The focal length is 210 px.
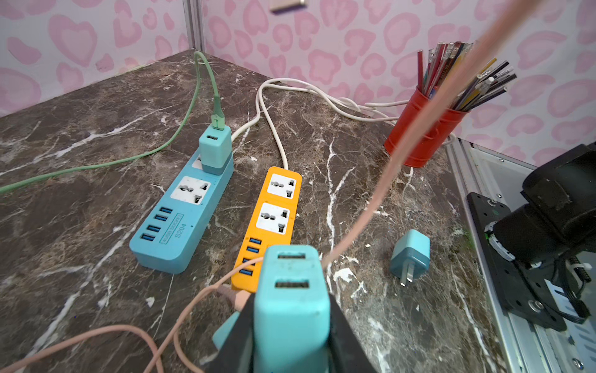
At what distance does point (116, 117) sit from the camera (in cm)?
34.6

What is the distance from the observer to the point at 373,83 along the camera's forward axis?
21.47 inches

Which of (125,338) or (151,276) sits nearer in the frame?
(125,338)

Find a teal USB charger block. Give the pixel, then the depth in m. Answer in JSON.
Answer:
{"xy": [290, 291], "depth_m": 0.073}

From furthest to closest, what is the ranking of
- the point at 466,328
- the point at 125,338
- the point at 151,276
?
the point at 466,328 → the point at 151,276 → the point at 125,338

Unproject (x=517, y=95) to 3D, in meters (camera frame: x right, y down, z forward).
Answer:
(0.497, -0.184, 0.457)

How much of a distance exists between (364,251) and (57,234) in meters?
0.345

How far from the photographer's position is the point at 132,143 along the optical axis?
0.316 metres

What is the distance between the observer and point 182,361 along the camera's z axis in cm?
17.1

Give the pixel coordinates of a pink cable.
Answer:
(419,129)

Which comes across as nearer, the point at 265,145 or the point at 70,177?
the point at 70,177

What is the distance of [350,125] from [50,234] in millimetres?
496

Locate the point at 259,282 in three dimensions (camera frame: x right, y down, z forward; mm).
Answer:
(-12, 34, 77)

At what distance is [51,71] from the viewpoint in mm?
360

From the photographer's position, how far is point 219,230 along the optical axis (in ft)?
0.833

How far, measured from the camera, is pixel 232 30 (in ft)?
1.925

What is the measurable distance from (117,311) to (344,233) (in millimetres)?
253

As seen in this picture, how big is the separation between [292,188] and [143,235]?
0.552 ft

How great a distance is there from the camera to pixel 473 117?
51.0 cm
